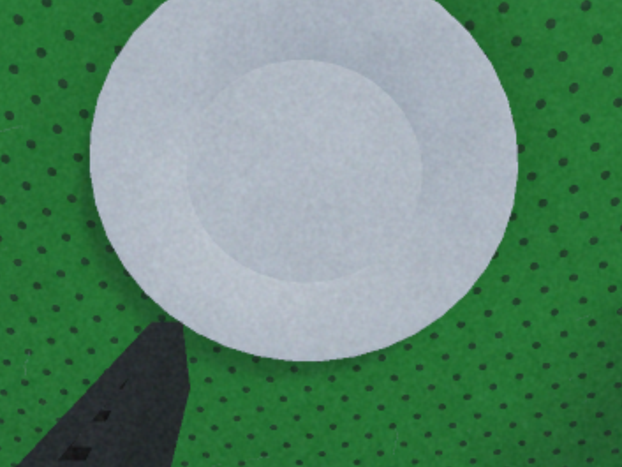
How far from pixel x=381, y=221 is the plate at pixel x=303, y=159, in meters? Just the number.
0.056

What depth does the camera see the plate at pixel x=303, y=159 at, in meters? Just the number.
0.330

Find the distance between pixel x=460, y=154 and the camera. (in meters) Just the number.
0.319

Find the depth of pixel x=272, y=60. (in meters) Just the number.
0.308

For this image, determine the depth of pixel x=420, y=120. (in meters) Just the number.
0.317

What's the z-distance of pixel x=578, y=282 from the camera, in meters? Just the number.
0.362

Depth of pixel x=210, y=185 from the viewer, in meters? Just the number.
0.338

